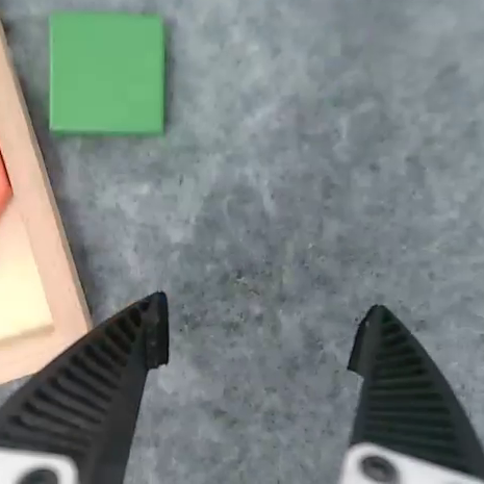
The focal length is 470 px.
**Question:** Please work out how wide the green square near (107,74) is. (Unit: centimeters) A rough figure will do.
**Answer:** 4 cm or so.

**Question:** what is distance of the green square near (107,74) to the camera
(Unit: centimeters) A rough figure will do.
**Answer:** It's roughly 15 cm from the lens.

